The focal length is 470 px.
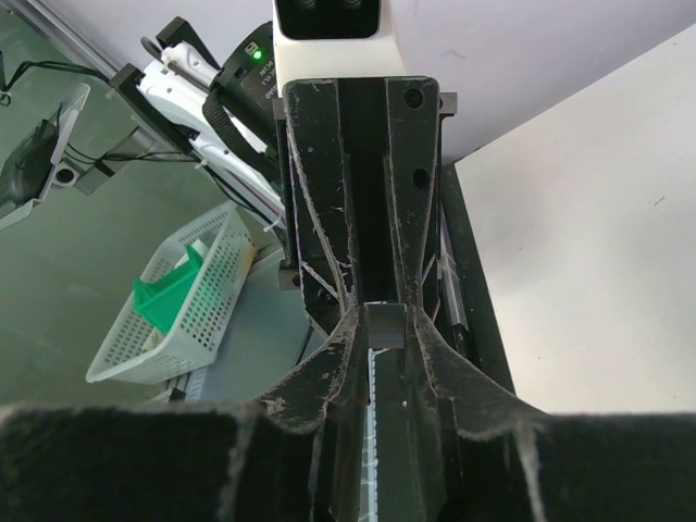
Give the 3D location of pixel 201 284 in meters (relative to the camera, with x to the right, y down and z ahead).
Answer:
(-0.245, 0.040, 0.819)

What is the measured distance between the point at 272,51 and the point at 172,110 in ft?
0.691

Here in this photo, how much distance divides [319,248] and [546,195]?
435mm

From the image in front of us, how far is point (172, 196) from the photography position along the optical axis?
137.1 cm

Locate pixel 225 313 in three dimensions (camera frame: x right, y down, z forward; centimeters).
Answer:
(-21.7, 9.4, 86.2)

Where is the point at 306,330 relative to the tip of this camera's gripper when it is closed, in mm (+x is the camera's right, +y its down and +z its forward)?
(-73, 85, 554)

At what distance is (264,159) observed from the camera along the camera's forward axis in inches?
14.40

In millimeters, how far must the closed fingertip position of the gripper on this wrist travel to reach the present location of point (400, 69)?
113

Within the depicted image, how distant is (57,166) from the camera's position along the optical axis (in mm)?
691

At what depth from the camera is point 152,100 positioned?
1.478 feet

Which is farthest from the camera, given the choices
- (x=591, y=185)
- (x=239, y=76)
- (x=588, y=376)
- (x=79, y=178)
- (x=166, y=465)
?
(x=79, y=178)

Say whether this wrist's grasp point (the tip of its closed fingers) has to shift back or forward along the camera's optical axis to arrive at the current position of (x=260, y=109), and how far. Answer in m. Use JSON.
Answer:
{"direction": "forward", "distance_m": 0.129}

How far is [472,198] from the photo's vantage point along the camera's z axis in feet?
2.100

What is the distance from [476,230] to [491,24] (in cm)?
29.7

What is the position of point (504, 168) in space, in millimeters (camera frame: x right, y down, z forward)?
(218, -130, 634)

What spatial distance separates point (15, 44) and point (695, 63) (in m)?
0.937

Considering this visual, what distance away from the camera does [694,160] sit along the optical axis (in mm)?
444

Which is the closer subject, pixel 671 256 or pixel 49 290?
pixel 671 256

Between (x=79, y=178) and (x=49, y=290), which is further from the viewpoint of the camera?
(x=49, y=290)

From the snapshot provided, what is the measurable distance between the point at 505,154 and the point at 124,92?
1.556 feet

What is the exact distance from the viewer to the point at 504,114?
0.726 m

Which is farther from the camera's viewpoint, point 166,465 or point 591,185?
point 591,185

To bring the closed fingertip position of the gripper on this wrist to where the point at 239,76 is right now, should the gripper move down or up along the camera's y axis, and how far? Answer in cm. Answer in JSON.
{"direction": "up", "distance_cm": 12.2}

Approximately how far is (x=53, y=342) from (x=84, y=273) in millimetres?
337

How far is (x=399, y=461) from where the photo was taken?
1.505ft

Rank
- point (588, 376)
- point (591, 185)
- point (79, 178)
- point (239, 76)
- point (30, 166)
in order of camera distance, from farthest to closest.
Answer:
point (79, 178)
point (30, 166)
point (591, 185)
point (588, 376)
point (239, 76)

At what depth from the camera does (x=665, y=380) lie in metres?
0.347
